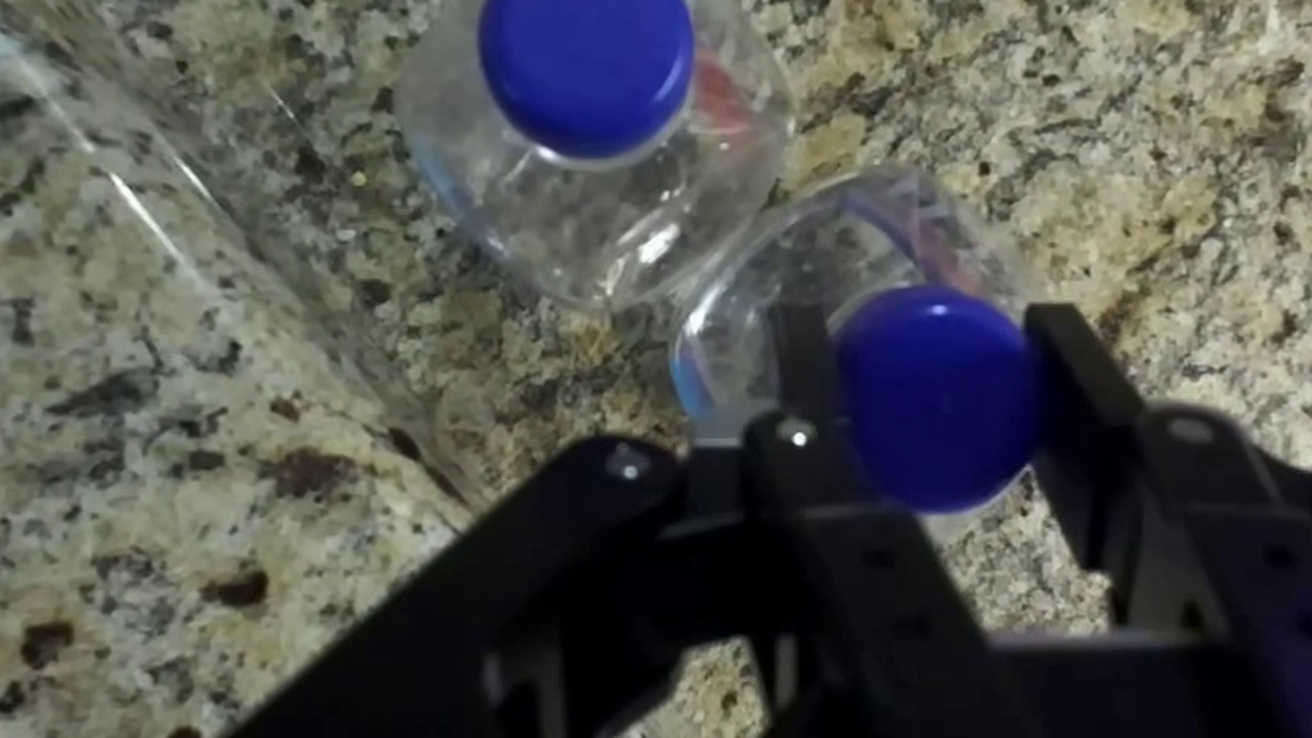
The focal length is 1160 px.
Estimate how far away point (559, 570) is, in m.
0.10
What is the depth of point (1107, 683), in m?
0.09
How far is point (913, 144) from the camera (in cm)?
34.5
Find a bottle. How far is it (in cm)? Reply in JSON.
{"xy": [595, 114], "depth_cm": 15.6}
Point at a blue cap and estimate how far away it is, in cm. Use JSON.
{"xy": [587, 40], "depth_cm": 15.6}
